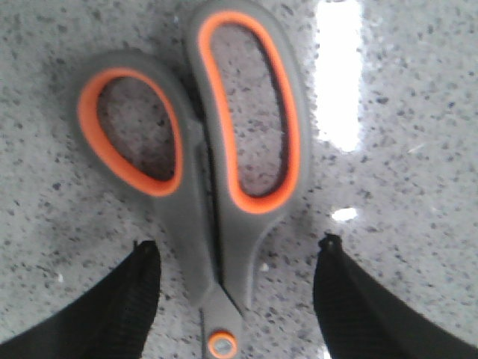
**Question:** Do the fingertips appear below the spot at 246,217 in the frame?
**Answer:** Yes.

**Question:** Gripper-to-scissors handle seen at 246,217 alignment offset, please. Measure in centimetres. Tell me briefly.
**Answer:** Correction is 0.3 centimetres right and 1.0 centimetres up.

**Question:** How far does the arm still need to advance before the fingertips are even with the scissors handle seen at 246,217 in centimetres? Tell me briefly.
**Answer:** Around 1.6 centimetres to go.

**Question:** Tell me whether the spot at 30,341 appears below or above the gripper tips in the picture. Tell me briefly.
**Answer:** In the picture, the spot at 30,341 is below the gripper tips.

